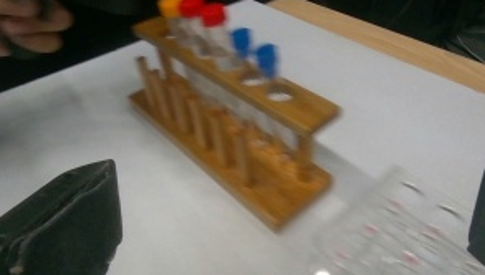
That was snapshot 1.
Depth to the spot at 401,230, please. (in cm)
18.9
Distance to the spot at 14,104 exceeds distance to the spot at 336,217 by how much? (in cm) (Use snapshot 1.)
24.9
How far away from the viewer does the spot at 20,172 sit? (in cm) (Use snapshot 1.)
35.5
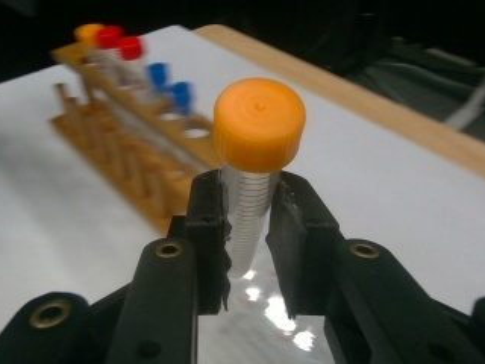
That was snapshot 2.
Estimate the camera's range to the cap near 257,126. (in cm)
5.8
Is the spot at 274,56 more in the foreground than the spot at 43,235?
nope
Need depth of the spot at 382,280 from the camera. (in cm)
6.4
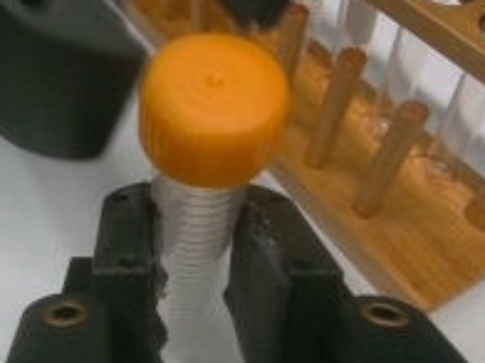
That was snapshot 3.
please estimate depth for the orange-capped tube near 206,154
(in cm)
5.9
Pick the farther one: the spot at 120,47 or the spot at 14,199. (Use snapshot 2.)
spot at 14,199
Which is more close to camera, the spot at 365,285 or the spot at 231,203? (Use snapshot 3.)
spot at 231,203
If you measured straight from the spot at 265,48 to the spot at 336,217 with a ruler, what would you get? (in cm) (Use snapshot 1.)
12.0
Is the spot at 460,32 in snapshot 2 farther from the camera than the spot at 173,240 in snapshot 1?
yep
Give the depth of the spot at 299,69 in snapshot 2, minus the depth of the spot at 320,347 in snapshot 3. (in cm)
45.7
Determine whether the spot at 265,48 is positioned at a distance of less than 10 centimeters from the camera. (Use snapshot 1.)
nope
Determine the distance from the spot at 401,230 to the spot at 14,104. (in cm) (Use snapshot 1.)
45.2
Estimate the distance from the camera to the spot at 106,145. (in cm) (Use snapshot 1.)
37.4
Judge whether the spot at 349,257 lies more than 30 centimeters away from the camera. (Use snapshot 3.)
nope
